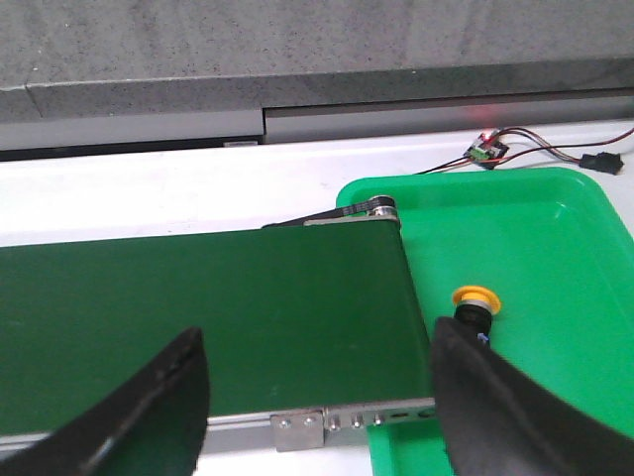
Depth estimate for the point at (381,95), please. 0.516 m
Let me check the distance from the point at (477,228) to the point at (381,95). 0.170 m
Based on this photo, what's the distance between the point at (585,262) and the point at (190,85)? 0.413 m
In terms of distance from the camera, does the point at (585,262) exceed the point at (539,33)? Answer yes or no. no
